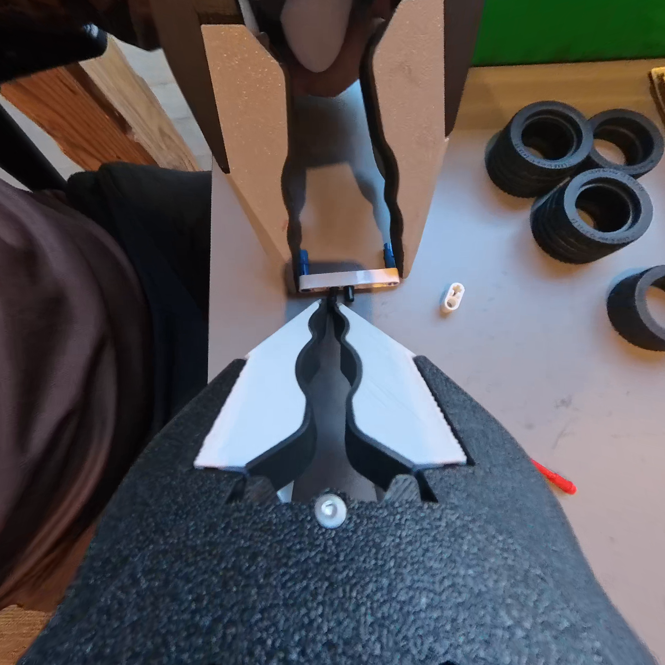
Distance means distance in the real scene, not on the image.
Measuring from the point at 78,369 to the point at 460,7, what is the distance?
0.254 metres

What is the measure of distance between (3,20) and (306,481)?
37.0 centimetres

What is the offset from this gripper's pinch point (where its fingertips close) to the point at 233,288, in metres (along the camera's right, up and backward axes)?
(-0.057, 0.011, -0.008)

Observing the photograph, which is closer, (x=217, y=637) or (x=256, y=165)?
(x=217, y=637)

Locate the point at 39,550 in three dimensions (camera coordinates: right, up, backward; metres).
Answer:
(-0.182, -0.136, -0.174)

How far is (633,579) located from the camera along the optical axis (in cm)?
12.6

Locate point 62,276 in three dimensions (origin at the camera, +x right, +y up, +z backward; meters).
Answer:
(-0.179, 0.037, -0.185)

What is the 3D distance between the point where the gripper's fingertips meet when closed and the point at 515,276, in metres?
0.104

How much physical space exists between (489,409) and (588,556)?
0.075m

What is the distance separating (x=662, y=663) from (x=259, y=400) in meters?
0.208

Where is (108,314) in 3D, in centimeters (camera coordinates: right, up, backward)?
(-16.7, 1.4, -20.8)

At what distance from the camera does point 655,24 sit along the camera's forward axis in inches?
6.17

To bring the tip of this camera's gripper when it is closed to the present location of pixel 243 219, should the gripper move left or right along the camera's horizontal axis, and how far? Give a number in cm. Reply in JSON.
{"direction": "left", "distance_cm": 5.3}

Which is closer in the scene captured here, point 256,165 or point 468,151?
point 256,165

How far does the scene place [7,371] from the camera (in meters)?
0.148

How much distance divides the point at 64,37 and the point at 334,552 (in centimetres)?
39.6

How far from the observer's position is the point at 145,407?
0.748 ft

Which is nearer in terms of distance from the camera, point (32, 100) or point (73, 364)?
point (73, 364)

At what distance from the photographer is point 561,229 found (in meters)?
0.142

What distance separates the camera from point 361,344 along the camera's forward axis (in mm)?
103

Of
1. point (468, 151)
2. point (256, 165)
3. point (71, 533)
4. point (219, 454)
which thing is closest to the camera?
point (219, 454)

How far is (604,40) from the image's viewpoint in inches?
6.47

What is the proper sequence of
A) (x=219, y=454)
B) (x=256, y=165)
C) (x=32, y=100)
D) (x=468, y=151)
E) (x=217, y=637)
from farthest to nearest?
1. (x=32, y=100)
2. (x=468, y=151)
3. (x=256, y=165)
4. (x=219, y=454)
5. (x=217, y=637)

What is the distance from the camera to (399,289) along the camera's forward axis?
15.7cm

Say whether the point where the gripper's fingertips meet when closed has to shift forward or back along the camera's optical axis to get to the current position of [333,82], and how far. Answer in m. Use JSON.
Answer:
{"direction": "back", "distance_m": 0.025}

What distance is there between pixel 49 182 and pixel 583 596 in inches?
22.40

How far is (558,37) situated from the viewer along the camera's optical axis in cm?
16.3
